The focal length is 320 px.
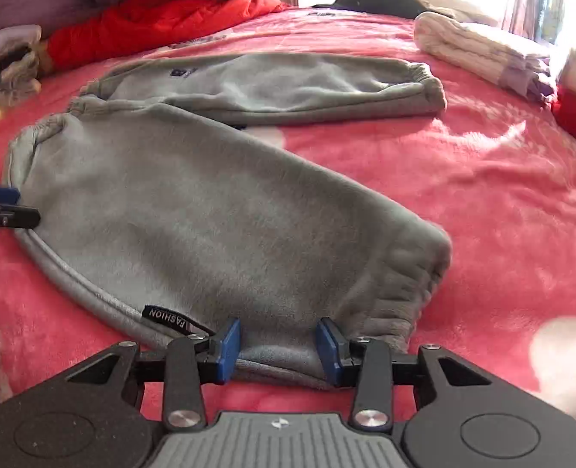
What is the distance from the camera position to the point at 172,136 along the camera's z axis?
256 millimetres

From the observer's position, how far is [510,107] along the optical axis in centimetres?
32.3

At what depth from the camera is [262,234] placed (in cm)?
18.4

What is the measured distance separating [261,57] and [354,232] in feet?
1.053

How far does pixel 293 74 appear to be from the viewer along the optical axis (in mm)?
341

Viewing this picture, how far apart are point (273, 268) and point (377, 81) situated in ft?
0.902

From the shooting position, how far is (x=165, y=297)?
0.161 meters

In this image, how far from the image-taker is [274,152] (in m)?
0.218

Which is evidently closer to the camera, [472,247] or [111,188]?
[472,247]

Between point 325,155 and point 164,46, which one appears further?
point 164,46

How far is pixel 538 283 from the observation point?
0.525 ft

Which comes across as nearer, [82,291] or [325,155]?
[82,291]

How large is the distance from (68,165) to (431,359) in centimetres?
31.5

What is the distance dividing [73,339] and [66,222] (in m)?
0.103

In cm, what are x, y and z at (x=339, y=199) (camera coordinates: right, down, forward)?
(2.7, -1.8, 16.5)

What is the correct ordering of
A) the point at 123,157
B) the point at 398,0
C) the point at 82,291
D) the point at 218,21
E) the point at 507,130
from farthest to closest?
the point at 398,0 → the point at 218,21 → the point at 507,130 → the point at 123,157 → the point at 82,291

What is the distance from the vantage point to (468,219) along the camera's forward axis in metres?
0.201

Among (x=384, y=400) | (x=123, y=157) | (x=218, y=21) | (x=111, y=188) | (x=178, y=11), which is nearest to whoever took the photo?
(x=384, y=400)

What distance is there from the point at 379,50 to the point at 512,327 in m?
0.453

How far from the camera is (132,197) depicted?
0.705 ft

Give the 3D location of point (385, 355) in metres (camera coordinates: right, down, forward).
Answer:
(0.028, 0.035, 0.084)

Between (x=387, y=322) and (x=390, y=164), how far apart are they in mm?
151

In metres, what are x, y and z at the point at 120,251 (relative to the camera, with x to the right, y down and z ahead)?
(-0.108, 0.010, 0.185)
